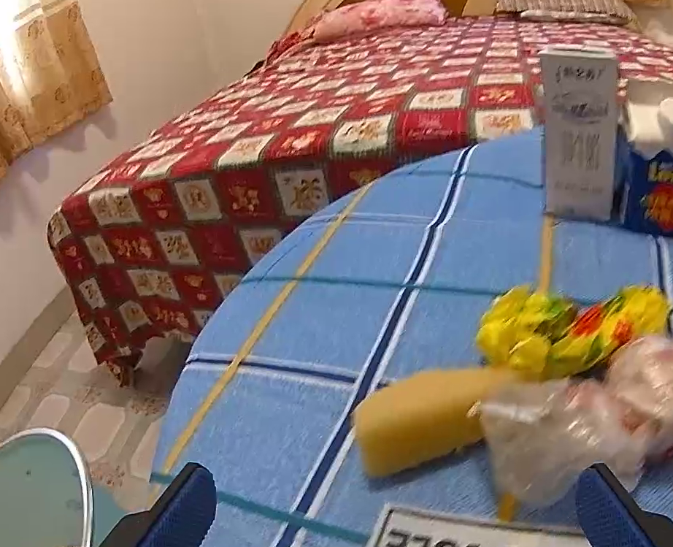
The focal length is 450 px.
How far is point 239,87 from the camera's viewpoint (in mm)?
1347

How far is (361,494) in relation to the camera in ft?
0.55

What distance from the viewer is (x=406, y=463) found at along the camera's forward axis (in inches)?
6.61

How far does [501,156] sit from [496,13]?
2.01 metres

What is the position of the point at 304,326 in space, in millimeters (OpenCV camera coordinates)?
(-19, 31, 262)

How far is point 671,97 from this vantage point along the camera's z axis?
0.758 ft

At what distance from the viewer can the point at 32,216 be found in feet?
5.11

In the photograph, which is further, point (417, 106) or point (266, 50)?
point (266, 50)

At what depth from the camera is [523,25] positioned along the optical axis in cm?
157.0

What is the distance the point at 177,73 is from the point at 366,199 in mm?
2455

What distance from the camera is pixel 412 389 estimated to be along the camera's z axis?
17.6 cm

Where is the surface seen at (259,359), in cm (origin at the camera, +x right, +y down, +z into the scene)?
(-4.4, 4.7, 24.8)

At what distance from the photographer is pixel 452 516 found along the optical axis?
0.15 meters

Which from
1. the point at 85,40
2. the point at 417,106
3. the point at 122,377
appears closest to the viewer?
the point at 417,106

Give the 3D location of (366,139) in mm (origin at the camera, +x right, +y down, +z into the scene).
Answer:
(36, -183, 597)

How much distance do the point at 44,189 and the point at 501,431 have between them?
2.02 metres

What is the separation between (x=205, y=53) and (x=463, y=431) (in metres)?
2.94

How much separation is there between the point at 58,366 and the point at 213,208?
1.17 meters

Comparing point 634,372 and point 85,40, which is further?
point 85,40

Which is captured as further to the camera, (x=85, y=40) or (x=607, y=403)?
(x=85, y=40)

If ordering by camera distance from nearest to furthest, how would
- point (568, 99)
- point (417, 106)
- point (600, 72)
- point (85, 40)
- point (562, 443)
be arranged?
point (562, 443)
point (600, 72)
point (568, 99)
point (417, 106)
point (85, 40)

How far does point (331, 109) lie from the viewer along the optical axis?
74.0 cm

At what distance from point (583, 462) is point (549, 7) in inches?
84.54
